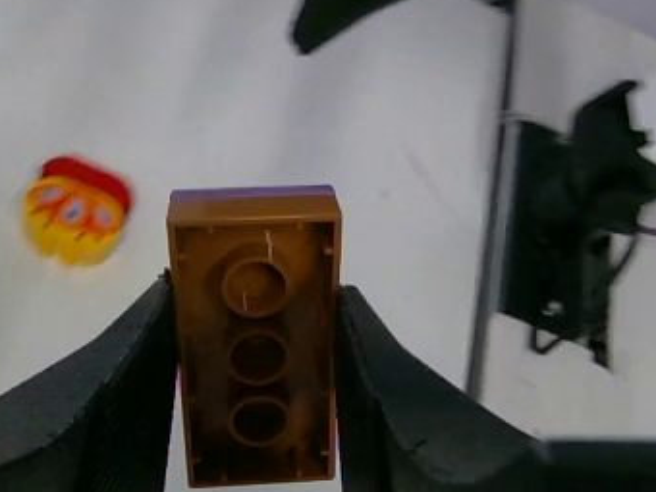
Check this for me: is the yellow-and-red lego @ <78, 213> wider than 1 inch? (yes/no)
yes
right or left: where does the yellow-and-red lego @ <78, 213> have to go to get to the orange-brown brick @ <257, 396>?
right
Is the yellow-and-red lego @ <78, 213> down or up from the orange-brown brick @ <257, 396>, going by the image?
up
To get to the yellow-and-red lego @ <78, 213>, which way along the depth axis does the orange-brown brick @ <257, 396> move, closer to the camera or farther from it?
farther
